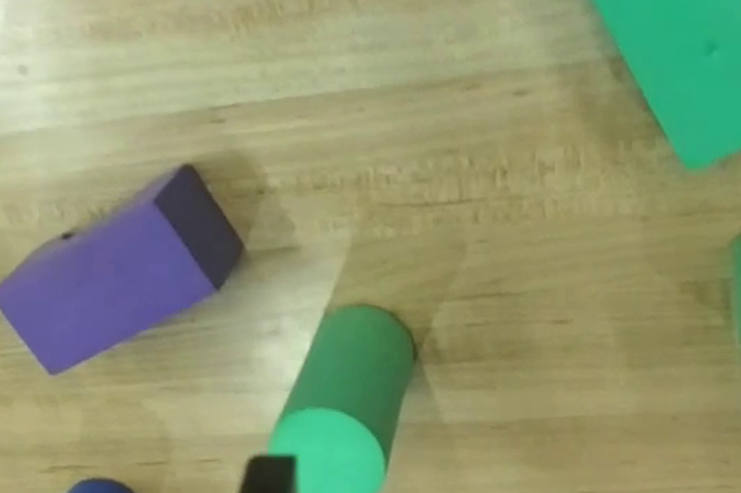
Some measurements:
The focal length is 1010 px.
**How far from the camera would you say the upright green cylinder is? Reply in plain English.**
From the look of it, the upright green cylinder is 12.8 in from the camera.

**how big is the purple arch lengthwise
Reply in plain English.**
Based on the photo, the length of the purple arch is estimated at 3.3 in.

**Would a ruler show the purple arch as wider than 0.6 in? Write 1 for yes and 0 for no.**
1

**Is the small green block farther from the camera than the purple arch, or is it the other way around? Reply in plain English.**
In this photo, of the small green block and the purple arch, the more distant one is the purple arch.

